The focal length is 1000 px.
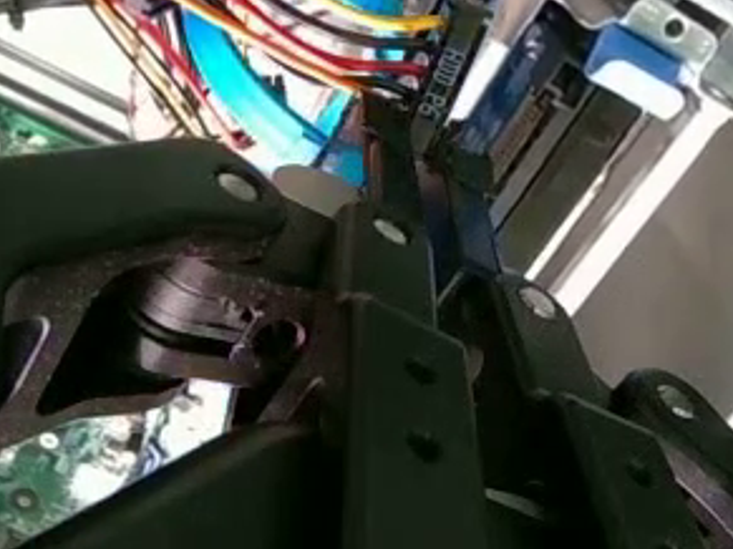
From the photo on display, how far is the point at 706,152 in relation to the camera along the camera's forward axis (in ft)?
0.96

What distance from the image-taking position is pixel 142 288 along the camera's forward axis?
0.11 metres

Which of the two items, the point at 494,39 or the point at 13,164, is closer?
the point at 13,164

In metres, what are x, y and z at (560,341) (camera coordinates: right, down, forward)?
(0.024, 0.008, 0.123)

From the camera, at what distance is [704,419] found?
0.12 metres

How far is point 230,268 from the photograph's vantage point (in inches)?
4.28

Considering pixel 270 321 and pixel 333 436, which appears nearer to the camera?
pixel 333 436

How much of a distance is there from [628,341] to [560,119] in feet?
0.41

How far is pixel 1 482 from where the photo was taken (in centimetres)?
39.8

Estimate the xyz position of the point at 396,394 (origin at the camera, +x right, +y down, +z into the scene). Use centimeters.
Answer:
(0.3, 1.0, 8.8)

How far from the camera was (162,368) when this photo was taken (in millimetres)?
110

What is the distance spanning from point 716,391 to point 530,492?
0.14 meters

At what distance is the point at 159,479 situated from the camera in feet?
0.26

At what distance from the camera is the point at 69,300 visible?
9.4cm

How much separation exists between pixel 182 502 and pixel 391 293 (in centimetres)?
4.0

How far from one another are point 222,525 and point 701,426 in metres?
0.07

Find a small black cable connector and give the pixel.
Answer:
(439,86)

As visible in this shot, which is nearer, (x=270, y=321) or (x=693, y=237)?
(x=270, y=321)
